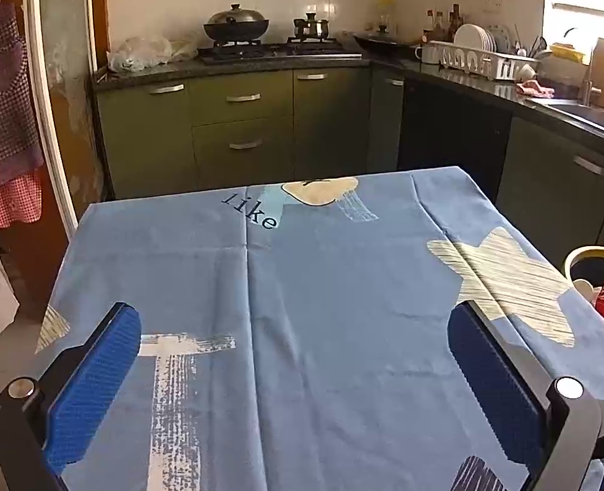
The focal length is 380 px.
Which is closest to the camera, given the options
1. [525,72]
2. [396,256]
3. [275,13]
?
[396,256]

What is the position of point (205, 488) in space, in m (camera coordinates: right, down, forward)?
(-0.065, 0.174, 0.223)

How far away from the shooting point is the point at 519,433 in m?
0.068

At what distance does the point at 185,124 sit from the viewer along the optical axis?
59.80 inches

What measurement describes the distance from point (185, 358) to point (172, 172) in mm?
1433

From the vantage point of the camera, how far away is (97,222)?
48.1cm

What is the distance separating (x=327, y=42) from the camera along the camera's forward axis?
1.735 meters

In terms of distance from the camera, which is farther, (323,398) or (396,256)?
(396,256)

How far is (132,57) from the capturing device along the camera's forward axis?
57.78 inches

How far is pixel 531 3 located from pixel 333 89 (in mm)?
1047

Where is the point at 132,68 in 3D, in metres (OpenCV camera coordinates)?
(-0.763, -0.781, 1.453)

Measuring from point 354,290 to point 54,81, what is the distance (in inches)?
42.22

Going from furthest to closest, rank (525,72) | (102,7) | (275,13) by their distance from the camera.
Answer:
(275,13)
(102,7)
(525,72)

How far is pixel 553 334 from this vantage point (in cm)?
33.4

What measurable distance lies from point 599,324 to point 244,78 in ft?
5.057

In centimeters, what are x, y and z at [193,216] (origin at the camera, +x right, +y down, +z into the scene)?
(-14.9, -3.9, 50.8)

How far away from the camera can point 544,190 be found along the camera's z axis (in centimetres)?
92.8

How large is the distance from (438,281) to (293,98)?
55.29 inches

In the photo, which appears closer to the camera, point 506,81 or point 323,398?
point 323,398

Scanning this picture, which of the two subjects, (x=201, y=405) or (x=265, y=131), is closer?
(x=201, y=405)

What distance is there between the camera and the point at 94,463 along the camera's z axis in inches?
8.82

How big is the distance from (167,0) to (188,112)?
750 mm

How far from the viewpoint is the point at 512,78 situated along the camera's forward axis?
125.6 centimetres
